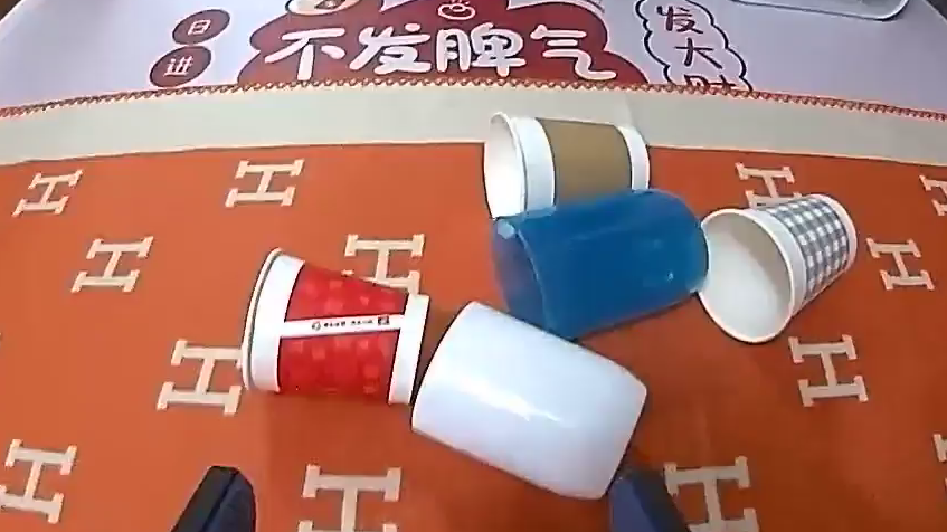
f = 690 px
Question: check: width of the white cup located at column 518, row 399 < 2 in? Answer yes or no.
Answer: no

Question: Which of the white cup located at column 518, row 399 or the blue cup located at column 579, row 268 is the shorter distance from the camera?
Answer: the white cup

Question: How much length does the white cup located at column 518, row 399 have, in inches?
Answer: 3.7 in

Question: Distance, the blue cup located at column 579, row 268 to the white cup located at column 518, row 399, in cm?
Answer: 8.1 cm

